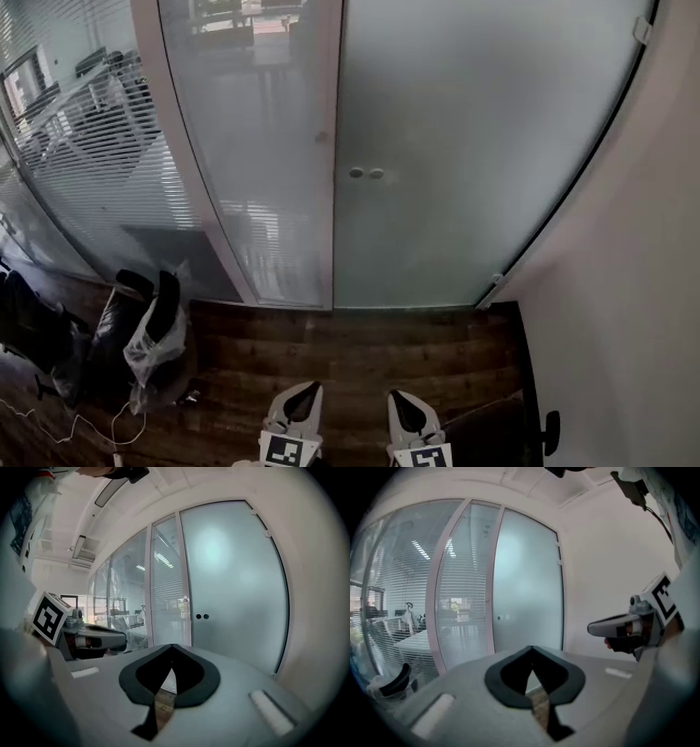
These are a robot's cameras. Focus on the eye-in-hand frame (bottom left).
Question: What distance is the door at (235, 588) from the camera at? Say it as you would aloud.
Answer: fifty-three centimetres

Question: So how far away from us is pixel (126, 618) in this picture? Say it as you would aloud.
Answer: one hundred two centimetres

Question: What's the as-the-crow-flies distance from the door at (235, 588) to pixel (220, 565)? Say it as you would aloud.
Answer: twenty-one centimetres

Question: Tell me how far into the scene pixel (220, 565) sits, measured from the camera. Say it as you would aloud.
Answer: fifty-seven centimetres

